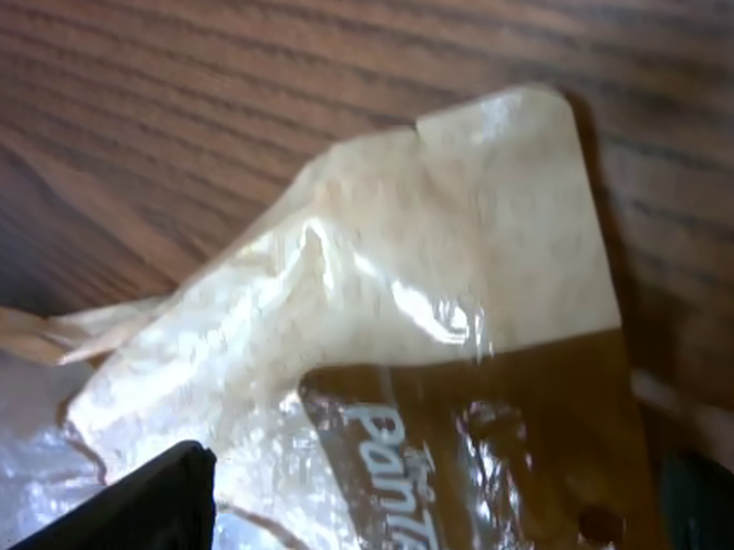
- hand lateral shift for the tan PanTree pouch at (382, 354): 1.5 cm to the left
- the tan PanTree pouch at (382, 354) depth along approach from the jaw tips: 3.1 cm
